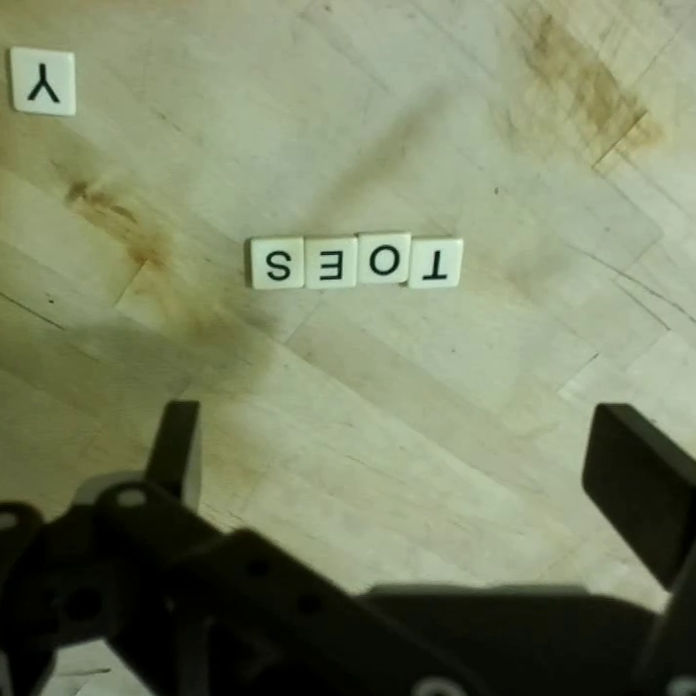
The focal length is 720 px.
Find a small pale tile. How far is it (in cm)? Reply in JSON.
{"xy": [42, 69], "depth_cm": 21.8}
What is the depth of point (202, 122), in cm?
23.2
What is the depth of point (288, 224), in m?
0.251
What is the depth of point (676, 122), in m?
0.239
